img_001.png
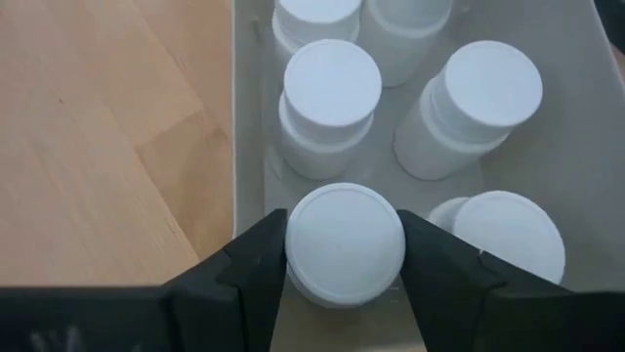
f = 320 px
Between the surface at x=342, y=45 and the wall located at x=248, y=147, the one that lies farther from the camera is the wall located at x=248, y=147.
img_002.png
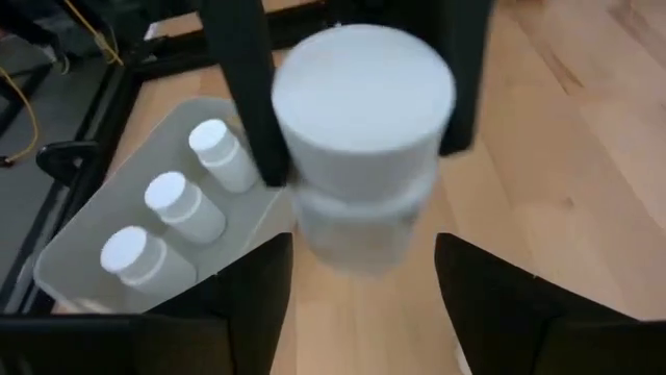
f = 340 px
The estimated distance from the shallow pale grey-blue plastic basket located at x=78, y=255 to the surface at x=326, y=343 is 206 millimeters.
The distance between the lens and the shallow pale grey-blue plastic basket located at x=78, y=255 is 263 millimeters.
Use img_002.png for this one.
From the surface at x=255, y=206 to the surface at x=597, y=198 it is 291 millimeters.
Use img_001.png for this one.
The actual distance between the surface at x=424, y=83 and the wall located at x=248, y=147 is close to 121 millimeters.
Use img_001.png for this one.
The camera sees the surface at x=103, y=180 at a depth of 178 millimeters.
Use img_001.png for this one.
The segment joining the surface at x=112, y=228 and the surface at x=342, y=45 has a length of 152 millimeters.
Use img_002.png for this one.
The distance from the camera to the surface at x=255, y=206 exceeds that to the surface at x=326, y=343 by 81 millimeters.
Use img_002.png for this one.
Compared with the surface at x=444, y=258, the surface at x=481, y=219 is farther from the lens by 176 millimeters.
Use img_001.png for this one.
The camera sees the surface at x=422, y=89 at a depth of 197 millimeters.
